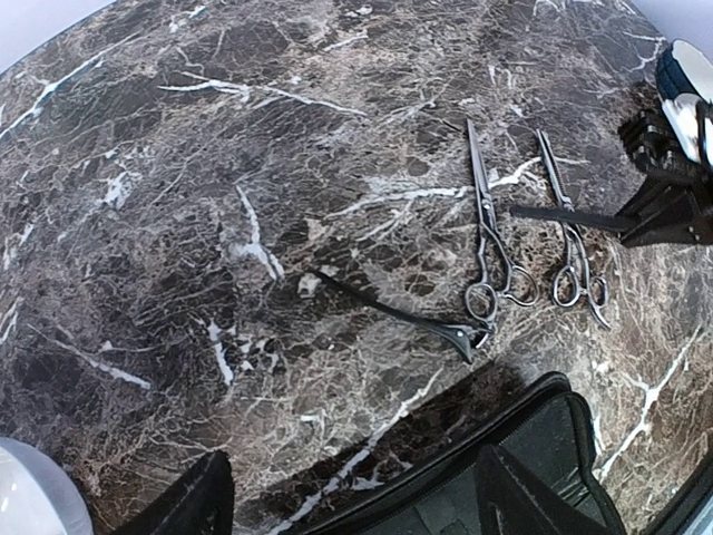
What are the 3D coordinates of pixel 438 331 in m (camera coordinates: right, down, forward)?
(0.055, 0.038, 0.224)

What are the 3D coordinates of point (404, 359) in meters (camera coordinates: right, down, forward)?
(0.036, 0.056, 0.231)

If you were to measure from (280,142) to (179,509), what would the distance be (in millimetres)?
241

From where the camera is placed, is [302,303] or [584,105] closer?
[302,303]

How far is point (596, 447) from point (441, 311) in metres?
0.167

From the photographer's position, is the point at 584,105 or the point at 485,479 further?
the point at 584,105

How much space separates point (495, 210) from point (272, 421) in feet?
0.679

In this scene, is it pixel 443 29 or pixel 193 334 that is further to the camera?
pixel 443 29

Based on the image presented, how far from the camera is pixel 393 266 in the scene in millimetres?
244

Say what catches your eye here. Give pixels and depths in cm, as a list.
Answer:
- thin dark clip [391,312]: 23.1 cm

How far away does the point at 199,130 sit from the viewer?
0.844 ft

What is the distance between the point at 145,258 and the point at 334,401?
15.6cm

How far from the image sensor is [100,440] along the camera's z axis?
0.203m

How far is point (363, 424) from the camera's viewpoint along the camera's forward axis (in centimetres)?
22.0

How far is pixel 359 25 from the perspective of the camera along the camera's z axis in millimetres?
292

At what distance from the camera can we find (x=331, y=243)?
24.4 cm

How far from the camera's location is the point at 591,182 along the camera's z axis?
27.3cm

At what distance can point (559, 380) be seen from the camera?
0.644ft
